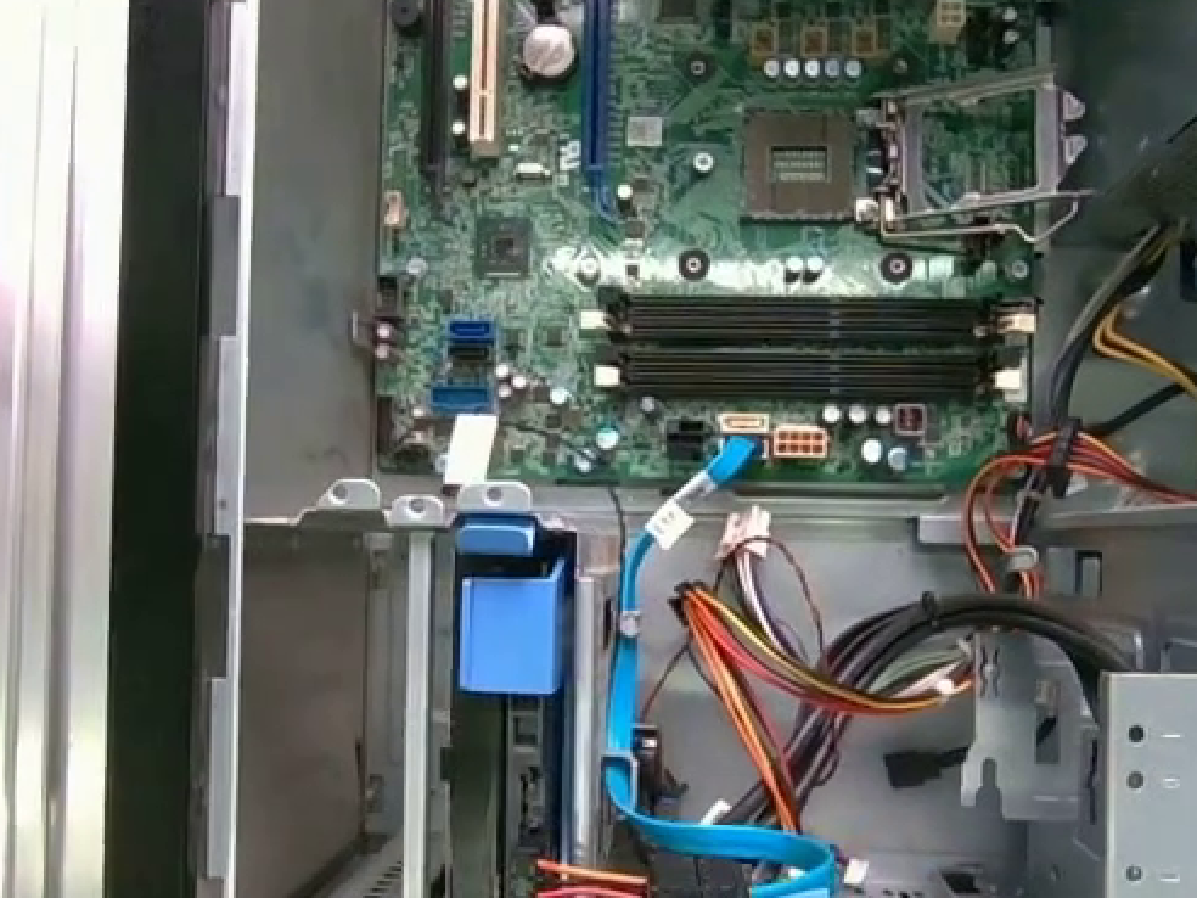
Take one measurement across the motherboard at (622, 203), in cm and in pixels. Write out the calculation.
Physical size ≈ 23.9 cm
Endpoints: (382, 200), (1036, 210)
Size in pixels = sqrt((1036 - 382)^2 + (210 - 200)^2) = 654 px
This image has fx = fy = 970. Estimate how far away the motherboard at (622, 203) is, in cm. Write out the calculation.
Depth = focal length * physical size / size in pixels = 970 * 23.9 / 654 = 35.4 cm
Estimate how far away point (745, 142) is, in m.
0.36
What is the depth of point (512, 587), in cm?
21.9
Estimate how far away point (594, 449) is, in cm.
36.1
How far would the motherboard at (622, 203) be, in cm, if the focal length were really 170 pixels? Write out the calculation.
Depth = focal length * physical size / size in pixels = 170 * 23.9 / 654 = 6.2 cm
